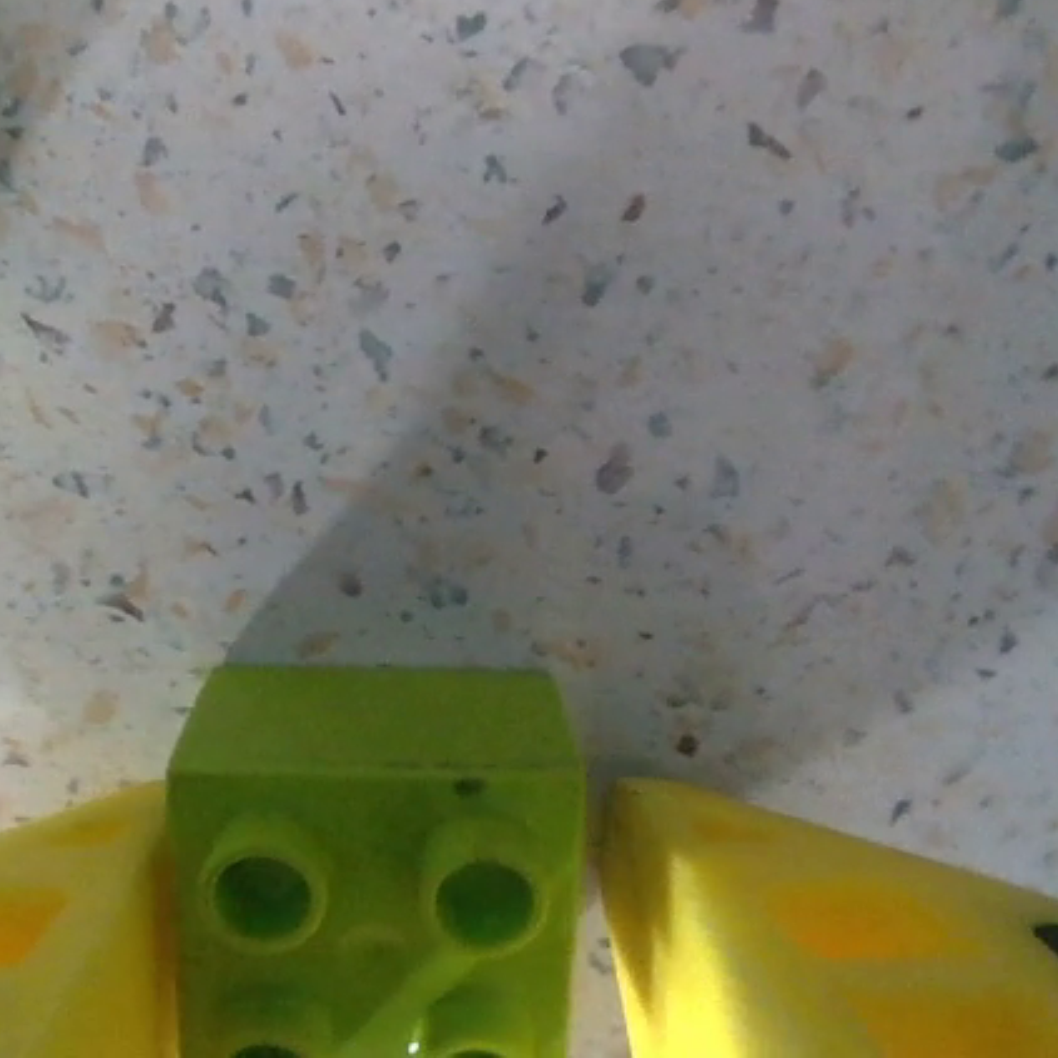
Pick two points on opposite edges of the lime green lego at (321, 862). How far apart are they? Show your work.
Real size ~ 3.1 cm
Opposite edges: (174, 862), (580, 862)
Size in pixels = 580 - 174 = 406 px
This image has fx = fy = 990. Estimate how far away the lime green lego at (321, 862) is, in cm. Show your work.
Distance = focal length * real size / size in pixels = 990 * 3.1 / 406 = 7.6 cm
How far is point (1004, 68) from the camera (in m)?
0.08
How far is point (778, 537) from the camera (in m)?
0.09
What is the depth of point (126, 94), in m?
0.08
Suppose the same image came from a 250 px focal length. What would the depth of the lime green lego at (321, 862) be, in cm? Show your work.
Distance = focal length * real size / size in pixels = 250 * 3.1 / 406 = 1.9 cm
